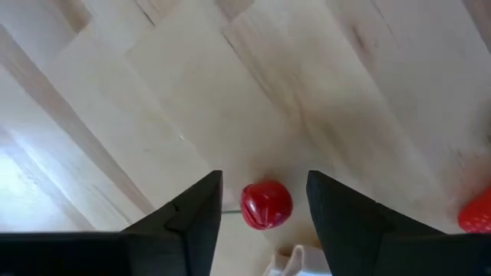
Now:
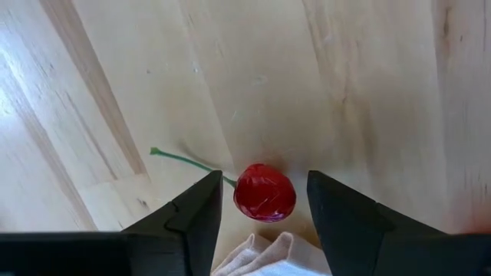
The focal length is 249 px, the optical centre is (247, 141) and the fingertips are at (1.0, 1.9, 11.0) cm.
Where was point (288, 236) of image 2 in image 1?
[300, 248]
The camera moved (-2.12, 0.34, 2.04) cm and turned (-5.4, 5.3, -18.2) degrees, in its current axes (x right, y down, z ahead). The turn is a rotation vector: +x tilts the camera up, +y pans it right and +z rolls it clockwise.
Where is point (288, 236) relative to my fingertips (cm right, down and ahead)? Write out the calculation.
In image 1: (300, 248)
Lens distortion: small
Without the rotation = (300, 248) rotated by (5.4, -5.3, 18.2) degrees = (245, 228)
Shift in x = 245 - 288 = -43 px
Pixels from centre = 245 - 247 = -2 px
Depth = (focal length * move right - pixels from centre * move ahead) / shift = (249 * (-2.12) - (-2) * 2.04) / (-43) = (-527.88 - (-4.08)) / (-43) = -523.8 / (-43) = 12.2 cm
Right of the camera = (x - centre x) * depth / focal length = (288 - 247) * 12.2 / 249 = 2.0 cm
Down from the camera = (y - centre y) * depth / focal length = (236 - 141) * 12.2 / 249 = 4.7 cm
From the fingertips = (right, down, depth) - fingertips = (2.0, 4.7, 12.2) - (1.0, 1.9, 11.0) = (1.0, 2.8, 1.2) cm
Would closing now pinch that exact spot? no
